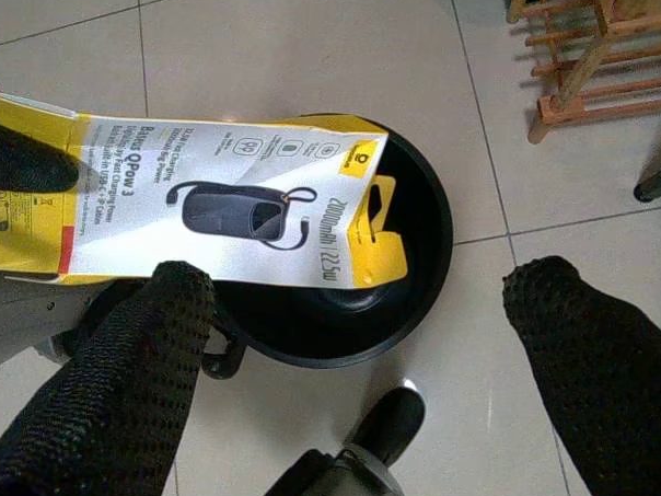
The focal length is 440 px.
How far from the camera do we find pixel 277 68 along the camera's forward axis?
0.707 metres

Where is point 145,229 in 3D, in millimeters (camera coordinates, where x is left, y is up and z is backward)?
(89, 9, -213)

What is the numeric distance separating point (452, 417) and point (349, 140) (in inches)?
19.20

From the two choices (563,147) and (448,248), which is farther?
(563,147)

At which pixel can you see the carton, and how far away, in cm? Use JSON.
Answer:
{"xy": [221, 199], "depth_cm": 21.6}

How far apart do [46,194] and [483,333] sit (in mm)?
542

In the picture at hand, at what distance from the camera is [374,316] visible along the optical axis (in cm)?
61.2

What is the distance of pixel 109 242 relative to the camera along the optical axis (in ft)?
0.684

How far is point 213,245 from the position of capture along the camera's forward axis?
226mm

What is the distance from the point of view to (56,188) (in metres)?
0.185

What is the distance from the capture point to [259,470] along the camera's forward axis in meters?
0.621

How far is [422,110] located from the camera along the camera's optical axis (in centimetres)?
65.6

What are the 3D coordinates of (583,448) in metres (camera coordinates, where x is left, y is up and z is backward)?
(-0.042, -0.033, -0.073)

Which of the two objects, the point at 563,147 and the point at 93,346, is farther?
the point at 563,147

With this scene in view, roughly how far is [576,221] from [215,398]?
565mm

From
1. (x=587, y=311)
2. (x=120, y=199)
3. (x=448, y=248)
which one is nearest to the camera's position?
(x=587, y=311)

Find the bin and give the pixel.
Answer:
(412, 270)

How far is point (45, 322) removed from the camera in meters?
0.297

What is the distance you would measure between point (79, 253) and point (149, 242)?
0.100ft
